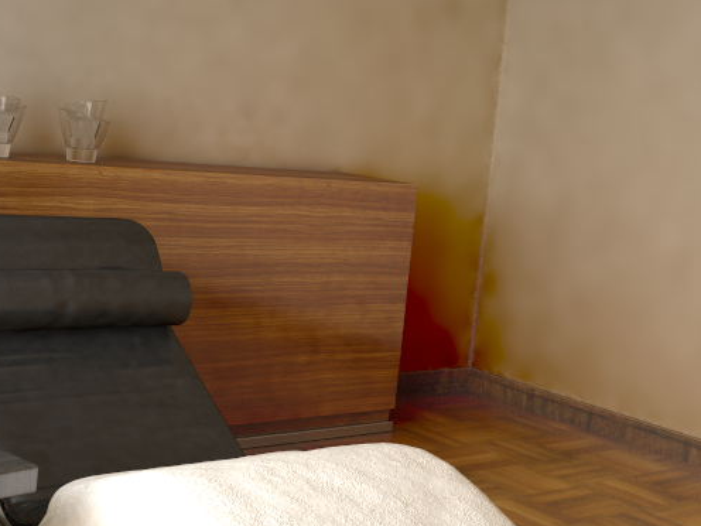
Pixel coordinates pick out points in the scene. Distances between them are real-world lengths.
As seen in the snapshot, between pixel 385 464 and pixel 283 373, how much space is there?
1.96 m

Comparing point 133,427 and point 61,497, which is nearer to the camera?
point 61,497

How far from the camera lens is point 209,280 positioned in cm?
399

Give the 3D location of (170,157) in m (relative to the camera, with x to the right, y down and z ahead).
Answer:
(-0.62, -0.36, 4.34)

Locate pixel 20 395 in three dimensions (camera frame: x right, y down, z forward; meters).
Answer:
(-0.69, 0.27, 2.74)

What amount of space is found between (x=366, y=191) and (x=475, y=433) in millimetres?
1022

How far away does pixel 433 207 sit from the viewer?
16.8 ft

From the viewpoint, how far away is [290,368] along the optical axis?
4239 mm

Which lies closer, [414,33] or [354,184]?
[354,184]

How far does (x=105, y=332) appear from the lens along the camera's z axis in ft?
9.88

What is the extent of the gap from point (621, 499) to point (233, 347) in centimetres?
132

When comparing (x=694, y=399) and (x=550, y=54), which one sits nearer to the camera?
(x=694, y=399)

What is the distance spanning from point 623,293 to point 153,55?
76.9 inches

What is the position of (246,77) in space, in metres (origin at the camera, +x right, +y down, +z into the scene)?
(-0.37, -0.67, 4.47)

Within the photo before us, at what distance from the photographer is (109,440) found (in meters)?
2.74

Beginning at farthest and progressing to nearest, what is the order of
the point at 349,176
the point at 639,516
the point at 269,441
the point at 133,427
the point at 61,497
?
1. the point at 349,176
2. the point at 269,441
3. the point at 639,516
4. the point at 133,427
5. the point at 61,497

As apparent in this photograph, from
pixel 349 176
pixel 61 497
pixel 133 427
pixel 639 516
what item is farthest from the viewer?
pixel 349 176

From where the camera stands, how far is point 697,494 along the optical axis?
4109 mm

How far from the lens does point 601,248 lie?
4812 mm

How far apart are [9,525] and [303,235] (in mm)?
1858

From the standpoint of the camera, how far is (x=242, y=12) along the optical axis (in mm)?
4415

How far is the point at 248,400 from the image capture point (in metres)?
4.15

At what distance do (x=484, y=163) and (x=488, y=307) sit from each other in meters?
0.61
